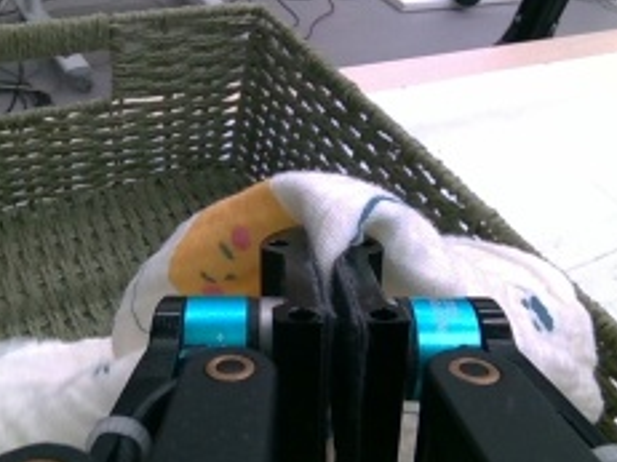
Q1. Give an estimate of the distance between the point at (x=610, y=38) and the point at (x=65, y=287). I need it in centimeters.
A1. ~76.5 cm

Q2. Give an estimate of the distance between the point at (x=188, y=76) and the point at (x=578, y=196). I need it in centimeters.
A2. ~32.0 cm

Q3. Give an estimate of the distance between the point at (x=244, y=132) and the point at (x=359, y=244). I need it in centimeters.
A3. ~29.3 cm

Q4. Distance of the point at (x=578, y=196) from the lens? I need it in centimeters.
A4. ~47.5 cm

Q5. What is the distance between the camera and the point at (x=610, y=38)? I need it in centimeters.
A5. ~78.9 cm

